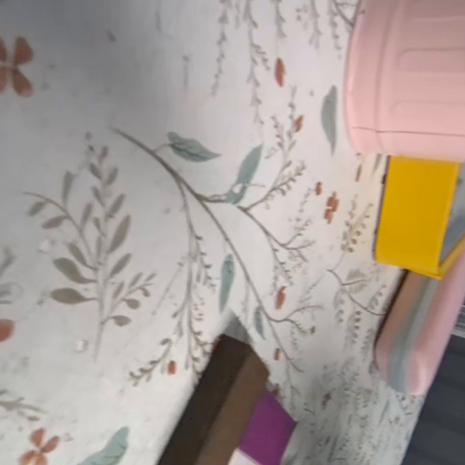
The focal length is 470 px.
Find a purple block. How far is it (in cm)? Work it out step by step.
Location: (270, 427)
Endpoints: (256, 461), (281, 406)
Apparent span = sqrt((281 - 256)^2 + (461 - 406)^2) = 60 px
Actual span: about 2.8 cm
Depth = focal length * actual span / apparent span = 470 * 2.8 / 60 = 21.9 cm
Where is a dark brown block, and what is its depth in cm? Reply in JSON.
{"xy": [215, 418], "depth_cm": 18.1}
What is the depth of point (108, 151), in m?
0.125
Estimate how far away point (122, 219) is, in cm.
13.5
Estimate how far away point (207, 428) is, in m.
0.180
